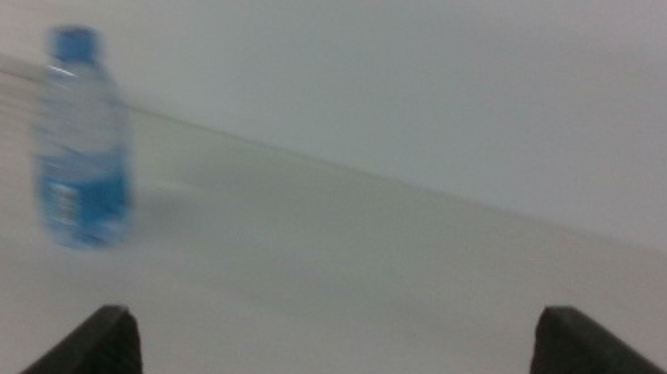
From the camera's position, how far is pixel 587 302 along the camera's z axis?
1.844 ft

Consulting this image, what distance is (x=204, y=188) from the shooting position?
65.7cm

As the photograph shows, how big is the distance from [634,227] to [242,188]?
0.32 meters

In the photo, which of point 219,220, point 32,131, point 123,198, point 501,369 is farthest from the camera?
point 32,131

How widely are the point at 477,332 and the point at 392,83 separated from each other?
23.2cm

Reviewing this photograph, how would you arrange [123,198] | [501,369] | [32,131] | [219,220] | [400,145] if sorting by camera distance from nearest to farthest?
[501,369]
[123,198]
[219,220]
[400,145]
[32,131]

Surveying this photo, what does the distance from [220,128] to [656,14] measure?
1.329ft

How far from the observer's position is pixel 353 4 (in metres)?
0.63

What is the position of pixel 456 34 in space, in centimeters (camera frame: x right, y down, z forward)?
(9.7, -12.2, 60.6)

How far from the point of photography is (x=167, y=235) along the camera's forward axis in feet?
1.93

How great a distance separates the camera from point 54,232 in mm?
563

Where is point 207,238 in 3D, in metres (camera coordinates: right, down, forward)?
(-0.098, 0.041, 0.589)

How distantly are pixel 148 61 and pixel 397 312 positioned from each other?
38.7 cm

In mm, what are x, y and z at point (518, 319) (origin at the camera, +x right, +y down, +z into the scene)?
(127, 91, 537)

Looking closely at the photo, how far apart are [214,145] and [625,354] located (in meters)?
0.65

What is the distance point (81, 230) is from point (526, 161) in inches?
14.05

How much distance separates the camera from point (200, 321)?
1.653ft

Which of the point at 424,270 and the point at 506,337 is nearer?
the point at 506,337

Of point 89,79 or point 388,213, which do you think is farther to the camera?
point 388,213

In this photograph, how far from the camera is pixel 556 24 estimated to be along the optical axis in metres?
0.57

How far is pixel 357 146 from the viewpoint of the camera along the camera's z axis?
27.38 inches

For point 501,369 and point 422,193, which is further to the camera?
point 422,193

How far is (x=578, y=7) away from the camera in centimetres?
55.8
